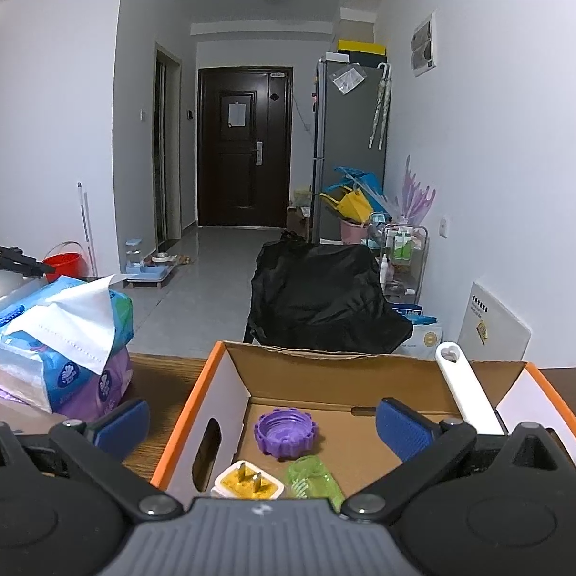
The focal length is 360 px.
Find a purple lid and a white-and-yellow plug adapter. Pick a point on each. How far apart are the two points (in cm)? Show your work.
Purple lid: at (286, 433), depth ≈ 29.1 cm
White-and-yellow plug adapter: at (248, 483), depth ≈ 20.7 cm
Gap across the image ≈ 2.9 cm
Depth gap = 29.1 − 20.7 = 8.4 cm
Straight-line distance = √(gap across the image² + depth gap²) = √(2.9² + 8.4²) = 8.9 cm
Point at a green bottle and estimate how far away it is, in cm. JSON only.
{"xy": [313, 479], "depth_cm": 23.5}
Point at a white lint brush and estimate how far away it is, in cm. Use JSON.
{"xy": [468, 391], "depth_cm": 26.1}
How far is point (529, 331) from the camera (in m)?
0.84
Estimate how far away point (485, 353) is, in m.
1.09
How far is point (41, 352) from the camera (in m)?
0.22
